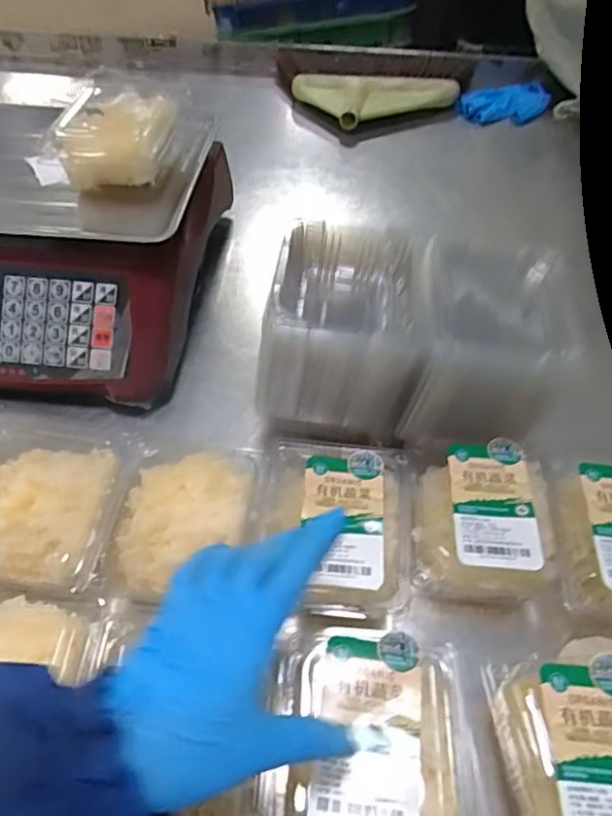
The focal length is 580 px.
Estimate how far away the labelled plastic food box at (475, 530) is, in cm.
45.2
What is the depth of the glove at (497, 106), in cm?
99.0
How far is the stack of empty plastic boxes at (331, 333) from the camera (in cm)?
50.4
